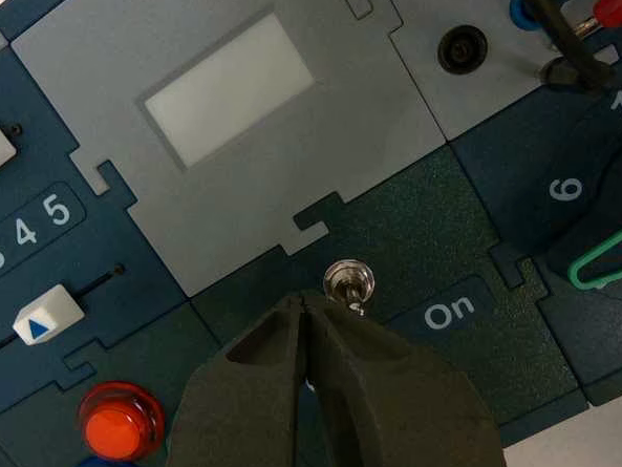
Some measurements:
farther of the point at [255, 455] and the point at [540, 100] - the point at [540, 100]
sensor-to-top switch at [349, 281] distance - 153 mm
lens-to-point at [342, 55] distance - 137 mm
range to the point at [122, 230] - 147 mm
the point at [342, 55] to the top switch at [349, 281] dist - 71 mm
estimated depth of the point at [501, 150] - 145 mm
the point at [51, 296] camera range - 143 mm
